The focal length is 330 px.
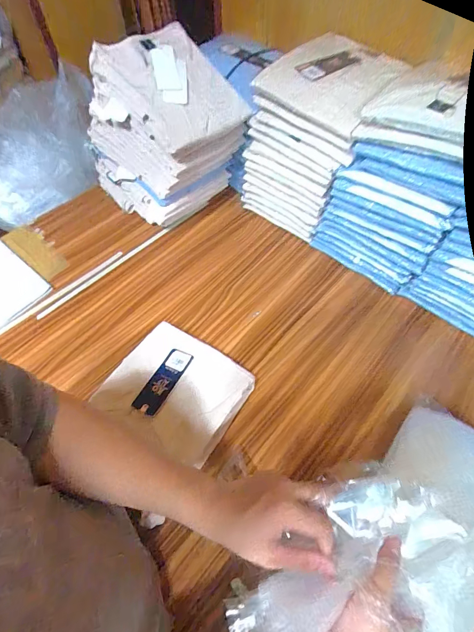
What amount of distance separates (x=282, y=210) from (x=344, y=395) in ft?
1.405

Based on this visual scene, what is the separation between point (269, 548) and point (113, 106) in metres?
0.747

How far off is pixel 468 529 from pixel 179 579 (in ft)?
1.146

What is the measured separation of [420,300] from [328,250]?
21.0cm

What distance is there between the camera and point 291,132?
61.6 cm

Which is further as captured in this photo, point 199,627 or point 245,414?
point 245,414

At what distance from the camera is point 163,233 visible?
791 millimetres

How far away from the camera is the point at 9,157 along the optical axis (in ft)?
4.303

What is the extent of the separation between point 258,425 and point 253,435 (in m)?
0.018

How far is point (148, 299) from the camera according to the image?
0.695 metres

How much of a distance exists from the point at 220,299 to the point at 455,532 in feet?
1.629

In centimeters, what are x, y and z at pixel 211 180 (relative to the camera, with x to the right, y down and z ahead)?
(-6.0, -32.0, 77.8)

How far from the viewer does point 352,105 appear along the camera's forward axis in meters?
0.533

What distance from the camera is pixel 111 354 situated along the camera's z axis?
24.67 inches

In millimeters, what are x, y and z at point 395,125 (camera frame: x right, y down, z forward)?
(232, -279, 483)

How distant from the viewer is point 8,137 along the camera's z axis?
130.6 cm

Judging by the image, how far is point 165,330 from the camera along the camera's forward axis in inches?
23.86

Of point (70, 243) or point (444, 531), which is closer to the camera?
point (444, 531)

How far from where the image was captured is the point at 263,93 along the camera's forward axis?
58.6 cm

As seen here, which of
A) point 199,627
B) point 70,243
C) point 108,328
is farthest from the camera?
point 70,243

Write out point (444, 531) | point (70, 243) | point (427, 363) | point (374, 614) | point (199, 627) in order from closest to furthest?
point (374, 614) → point (444, 531) → point (199, 627) → point (427, 363) → point (70, 243)

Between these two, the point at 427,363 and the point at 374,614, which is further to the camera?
the point at 427,363

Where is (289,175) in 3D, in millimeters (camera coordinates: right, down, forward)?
(107, -288, 681)
